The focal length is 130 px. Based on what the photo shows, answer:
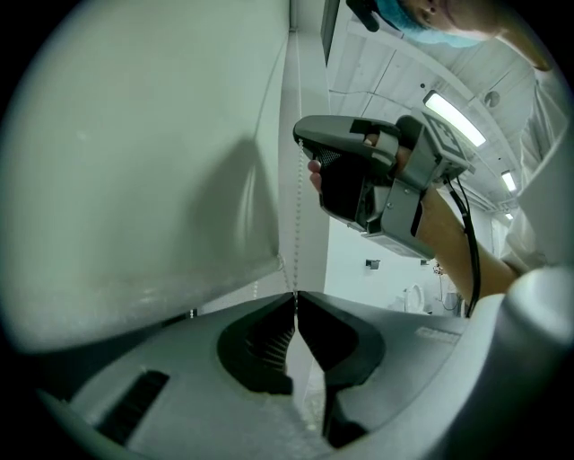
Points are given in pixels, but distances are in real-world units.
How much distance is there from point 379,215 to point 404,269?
2.362 m

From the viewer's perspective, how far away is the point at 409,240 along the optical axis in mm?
83

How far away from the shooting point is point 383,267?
1.652 meters

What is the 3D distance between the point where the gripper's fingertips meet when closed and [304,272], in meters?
0.104

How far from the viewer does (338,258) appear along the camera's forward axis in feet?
5.545

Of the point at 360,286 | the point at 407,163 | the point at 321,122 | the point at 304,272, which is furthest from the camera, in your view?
the point at 360,286

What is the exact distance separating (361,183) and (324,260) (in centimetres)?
13.2

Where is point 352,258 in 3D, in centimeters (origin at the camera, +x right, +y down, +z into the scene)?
(84.9, 39.4, 168.6)

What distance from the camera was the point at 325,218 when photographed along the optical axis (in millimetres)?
222

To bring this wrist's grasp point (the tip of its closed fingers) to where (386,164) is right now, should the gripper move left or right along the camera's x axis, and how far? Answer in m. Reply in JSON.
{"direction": "right", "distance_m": 0.074}

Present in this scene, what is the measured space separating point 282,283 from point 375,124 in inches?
9.22

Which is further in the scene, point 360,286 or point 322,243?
point 360,286

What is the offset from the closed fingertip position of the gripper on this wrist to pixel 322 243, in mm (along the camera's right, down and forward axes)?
(46, -29, 107)

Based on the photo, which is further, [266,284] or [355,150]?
[266,284]

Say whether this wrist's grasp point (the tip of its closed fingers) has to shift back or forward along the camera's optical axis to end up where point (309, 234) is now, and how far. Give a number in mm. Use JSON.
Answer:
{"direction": "forward", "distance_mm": 109}

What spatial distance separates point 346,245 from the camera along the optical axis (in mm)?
1706

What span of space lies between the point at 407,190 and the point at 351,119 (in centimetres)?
7.8

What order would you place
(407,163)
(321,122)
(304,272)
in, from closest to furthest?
(407,163)
(321,122)
(304,272)

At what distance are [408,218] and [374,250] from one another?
196.0 cm

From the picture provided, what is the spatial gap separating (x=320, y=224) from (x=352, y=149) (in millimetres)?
135

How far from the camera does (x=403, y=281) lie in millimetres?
1614

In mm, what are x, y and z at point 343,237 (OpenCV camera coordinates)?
(725, 117, 1717)

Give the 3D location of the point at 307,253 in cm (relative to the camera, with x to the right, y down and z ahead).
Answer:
(2.9, 4.1, 21.6)

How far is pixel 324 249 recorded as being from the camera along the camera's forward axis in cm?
21.6

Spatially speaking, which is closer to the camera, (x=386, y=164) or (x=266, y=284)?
(x=386, y=164)

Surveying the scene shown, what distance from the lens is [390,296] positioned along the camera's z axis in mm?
1598

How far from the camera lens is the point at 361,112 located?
1.231 m
